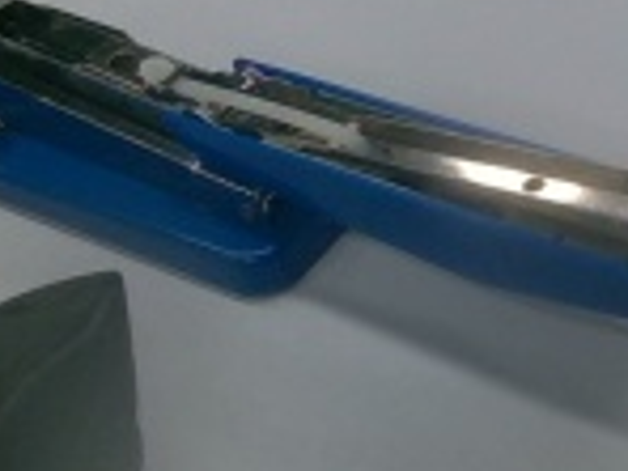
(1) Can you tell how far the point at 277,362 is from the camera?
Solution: 189 mm
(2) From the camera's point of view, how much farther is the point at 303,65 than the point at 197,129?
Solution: 67 mm
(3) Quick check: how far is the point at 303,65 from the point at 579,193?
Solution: 130 mm
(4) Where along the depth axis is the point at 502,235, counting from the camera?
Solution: 159 mm
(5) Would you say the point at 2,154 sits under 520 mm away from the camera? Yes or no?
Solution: Yes
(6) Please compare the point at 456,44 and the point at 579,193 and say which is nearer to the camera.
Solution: The point at 579,193
